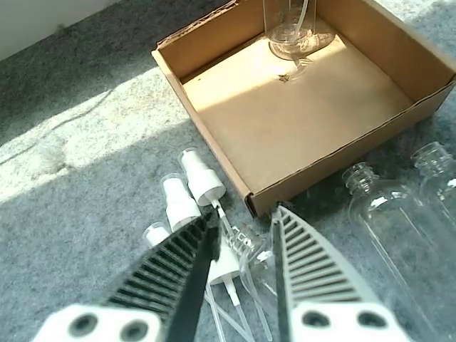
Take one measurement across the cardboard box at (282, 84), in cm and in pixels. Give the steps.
Actual span ~ 15.5 cm
Endpoints: (201, 134), (396, 17)
Span in the image = sqrt((396 - 201)**2 + (134 - 17)**2) = 227 px
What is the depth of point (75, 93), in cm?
31.4
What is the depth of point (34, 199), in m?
0.27
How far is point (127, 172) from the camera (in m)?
0.26
